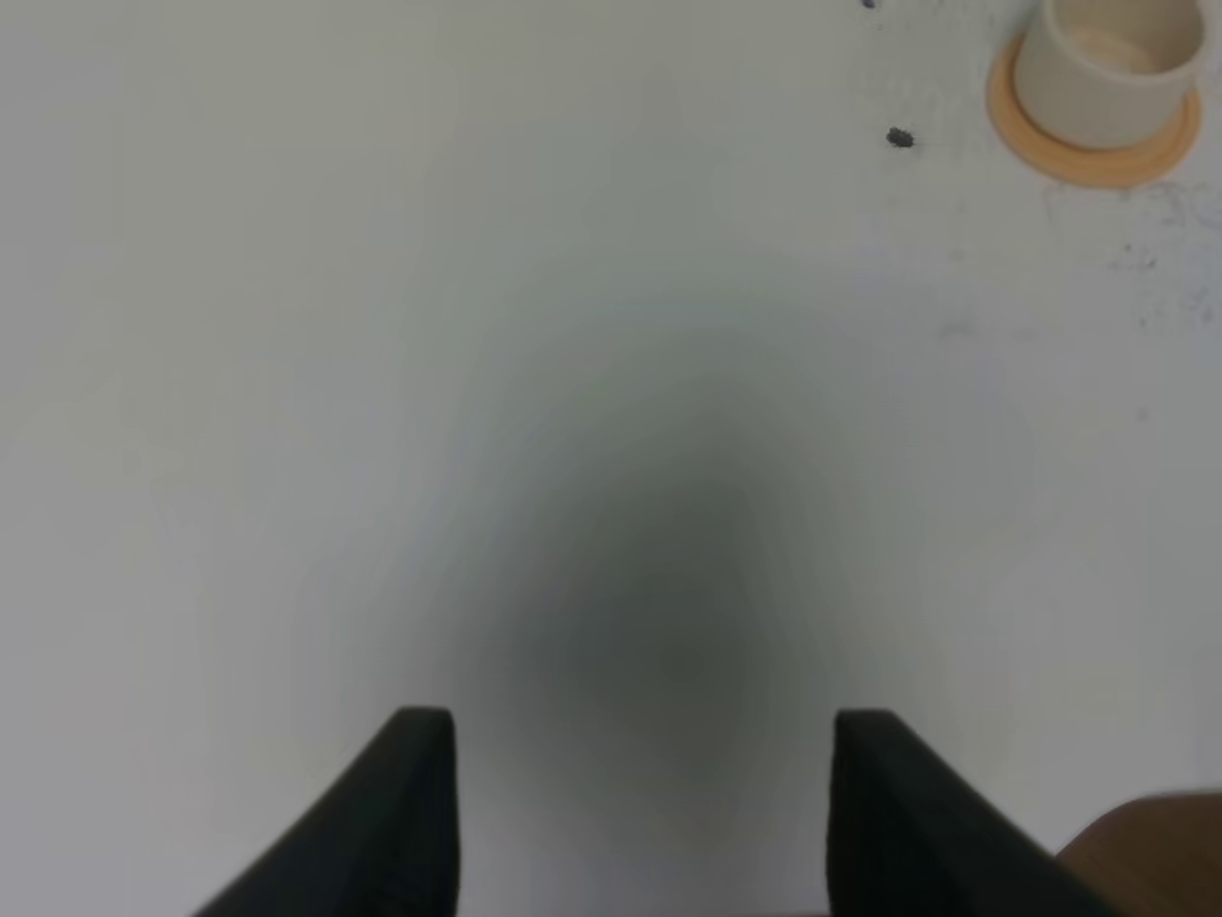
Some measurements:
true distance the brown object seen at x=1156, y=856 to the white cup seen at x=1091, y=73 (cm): 21
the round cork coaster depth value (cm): 36
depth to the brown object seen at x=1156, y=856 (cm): 28
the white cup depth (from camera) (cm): 33
